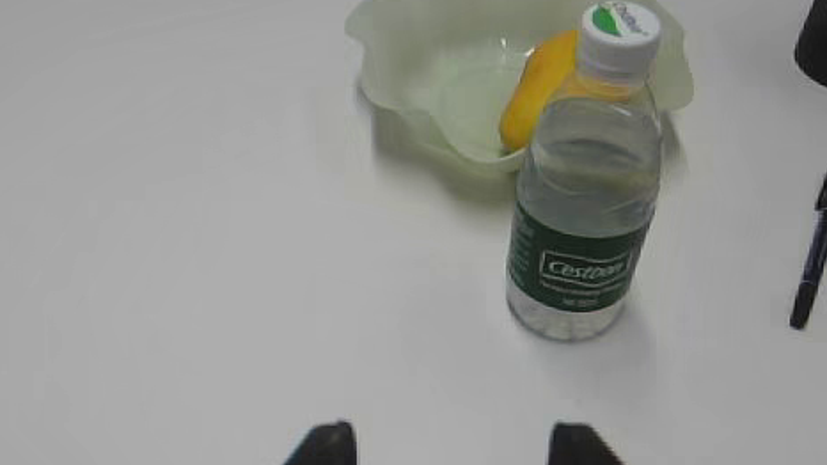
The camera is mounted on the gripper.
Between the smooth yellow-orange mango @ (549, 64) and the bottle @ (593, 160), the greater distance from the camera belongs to the smooth yellow-orange mango.
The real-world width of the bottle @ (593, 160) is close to 5.8 cm.
